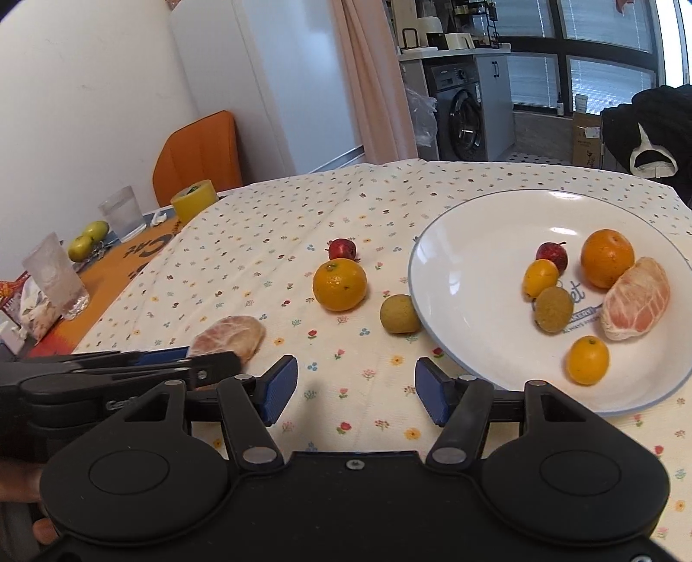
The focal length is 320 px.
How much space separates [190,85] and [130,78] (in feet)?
0.89

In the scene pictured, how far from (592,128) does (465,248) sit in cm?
228.9

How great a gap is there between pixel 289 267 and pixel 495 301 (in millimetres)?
180

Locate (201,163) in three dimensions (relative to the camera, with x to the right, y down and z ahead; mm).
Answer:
(-560, -445, 1016)

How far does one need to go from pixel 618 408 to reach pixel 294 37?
112.4cm

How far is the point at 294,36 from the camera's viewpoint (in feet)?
2.56

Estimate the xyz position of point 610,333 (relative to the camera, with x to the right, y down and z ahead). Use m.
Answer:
(0.149, 0.028, 0.143)

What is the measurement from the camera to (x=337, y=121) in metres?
1.03

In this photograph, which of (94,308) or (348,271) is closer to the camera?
(348,271)

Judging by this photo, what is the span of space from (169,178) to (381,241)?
1153 millimetres

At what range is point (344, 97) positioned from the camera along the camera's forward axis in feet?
3.32

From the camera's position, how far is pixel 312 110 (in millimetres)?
936

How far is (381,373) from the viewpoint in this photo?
0.19 meters

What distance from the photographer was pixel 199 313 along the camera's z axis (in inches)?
10.89

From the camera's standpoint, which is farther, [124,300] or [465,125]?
[465,125]

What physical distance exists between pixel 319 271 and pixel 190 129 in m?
1.16

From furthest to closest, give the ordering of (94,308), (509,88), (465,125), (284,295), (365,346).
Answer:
(509,88), (465,125), (94,308), (284,295), (365,346)

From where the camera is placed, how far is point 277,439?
166mm

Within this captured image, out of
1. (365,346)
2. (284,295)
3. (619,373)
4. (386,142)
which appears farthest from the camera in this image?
(386,142)

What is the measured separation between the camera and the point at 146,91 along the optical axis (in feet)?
3.00

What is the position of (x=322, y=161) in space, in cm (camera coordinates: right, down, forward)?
(-11.4, -42.1, 103.9)

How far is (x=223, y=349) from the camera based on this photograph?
0.20 m

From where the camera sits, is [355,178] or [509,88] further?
[509,88]
